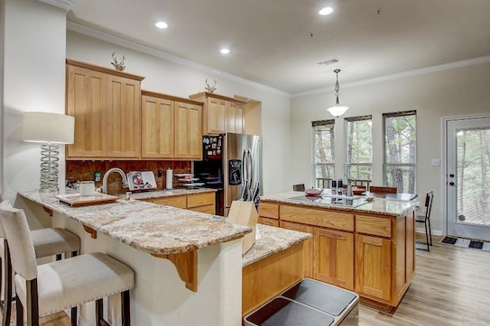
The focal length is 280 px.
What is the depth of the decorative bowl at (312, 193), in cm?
335.4
